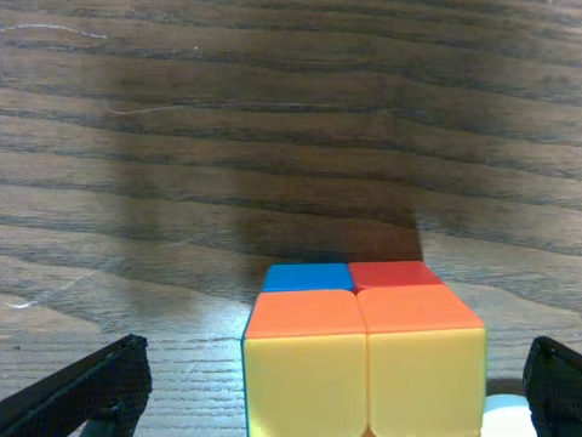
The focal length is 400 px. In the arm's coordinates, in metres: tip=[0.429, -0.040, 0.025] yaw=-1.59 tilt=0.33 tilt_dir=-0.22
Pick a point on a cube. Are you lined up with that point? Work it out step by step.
Cube: pixel (363, 352)
Where the gripper would land: (328, 358)
Offset right in the picture: about 0.006 m
Offset up in the picture: about 0.010 m
Picture right, in the arm's axes = (cos(yaw), sin(yaw)) = (cos(-1.59), sin(-1.59)) = (-0.019, -1.000)
Picture up, in the arm's axes = (-sin(yaw), cos(yaw)) = (1.000, -0.019)
Move = offset right * picture right + offset up * picture up = 0.006 * (-0.019, -1.000) + 0.010 * (1.000, -0.019) = (0.010, -0.006) m
Target = tip + move = (0.429, -0.040) + (0.010, -0.006) = (0.439, -0.046) m
Distance to move = sqrt(0.010^2 + (-0.006)^2) = 0.012 m
Lined up (within 0.02 m)? 0.012 < 0.02, so yes
